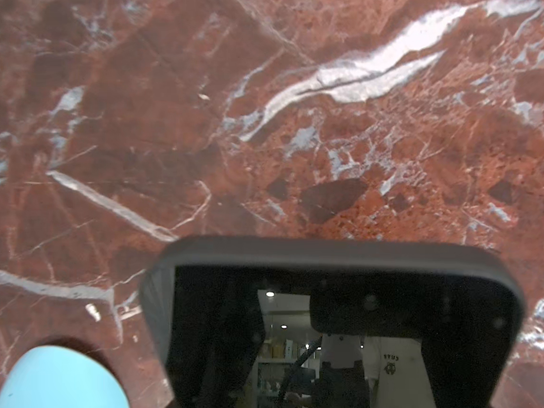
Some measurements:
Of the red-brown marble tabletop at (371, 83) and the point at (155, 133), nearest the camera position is the red-brown marble tabletop at (371, 83).
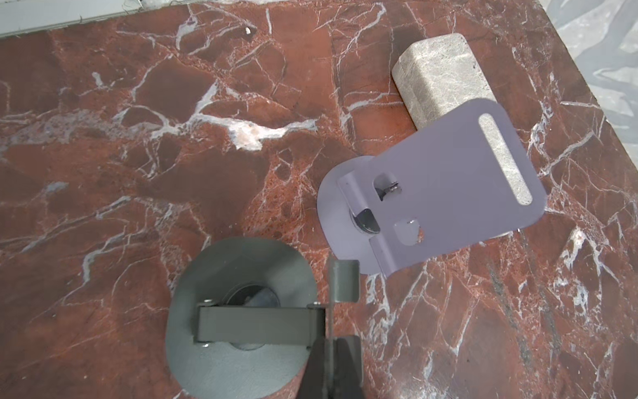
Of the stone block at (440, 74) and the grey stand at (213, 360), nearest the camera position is the grey stand.
